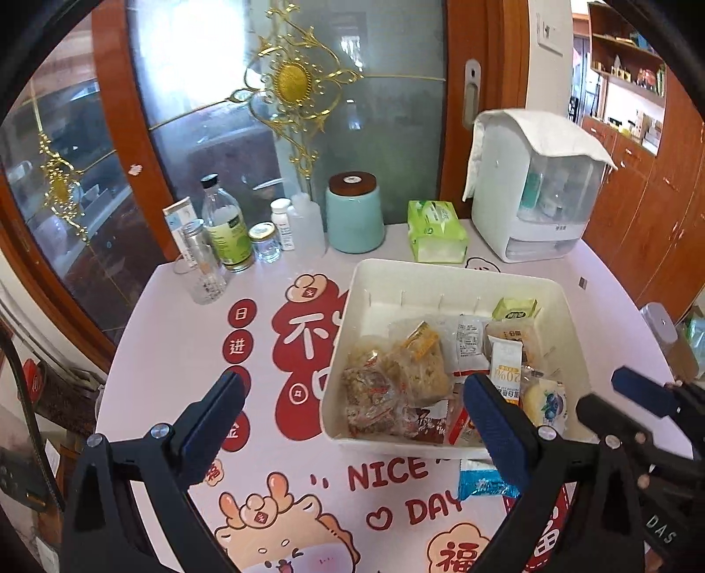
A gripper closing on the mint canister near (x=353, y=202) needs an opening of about 10.1 centimetres.
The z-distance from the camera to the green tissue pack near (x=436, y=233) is 45.3 centimetres.
